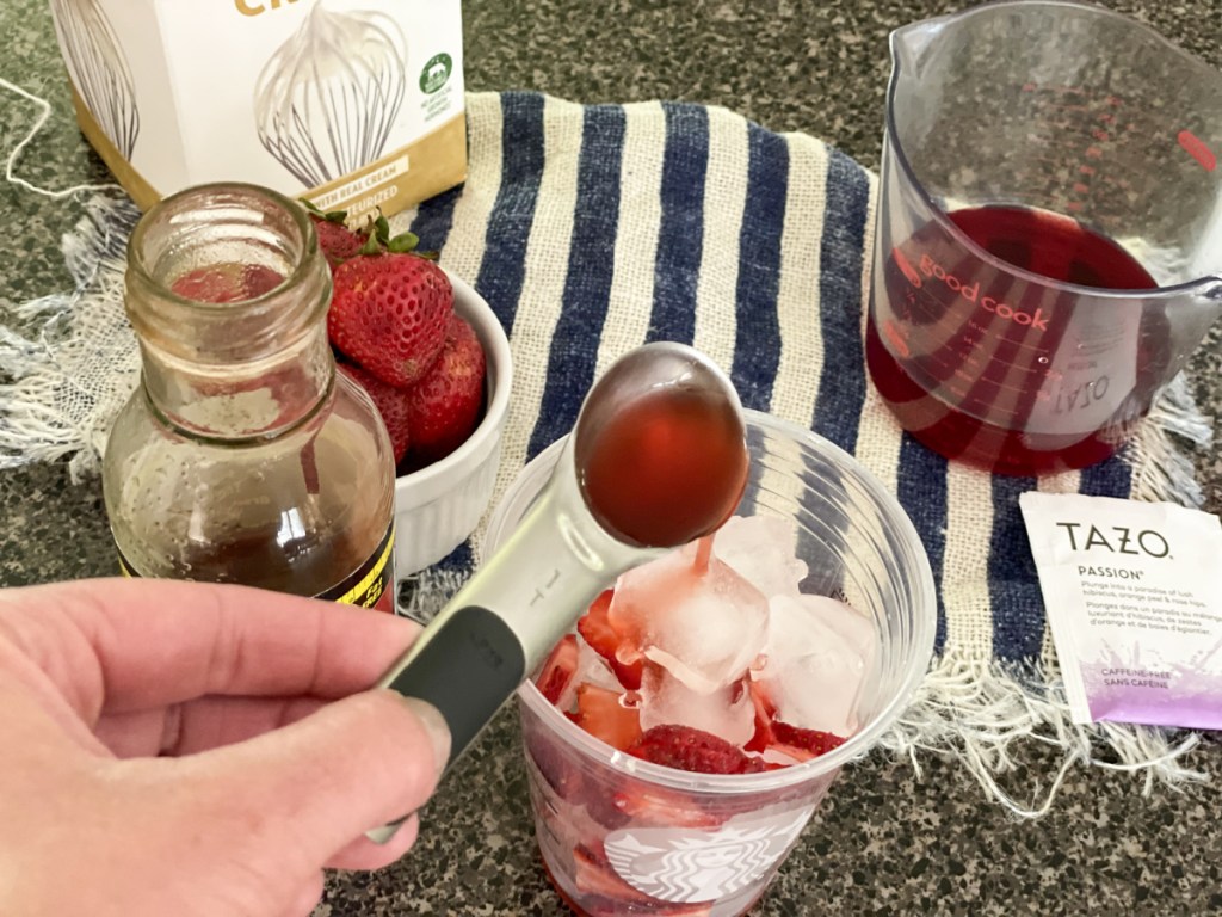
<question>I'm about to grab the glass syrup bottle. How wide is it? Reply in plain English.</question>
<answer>Around 5.5 centimeters, I'd say.</answer>
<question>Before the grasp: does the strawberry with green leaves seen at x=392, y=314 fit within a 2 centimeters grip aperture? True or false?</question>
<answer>False.</answer>
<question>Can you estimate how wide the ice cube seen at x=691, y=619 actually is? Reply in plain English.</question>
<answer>3.8 centimeters, roughly.</answer>
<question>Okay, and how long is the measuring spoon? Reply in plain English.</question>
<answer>11.8 centimeters end to end.</answer>
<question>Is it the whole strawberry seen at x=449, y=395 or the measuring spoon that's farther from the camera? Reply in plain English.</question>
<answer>I'd go with the whole strawberry.</answer>
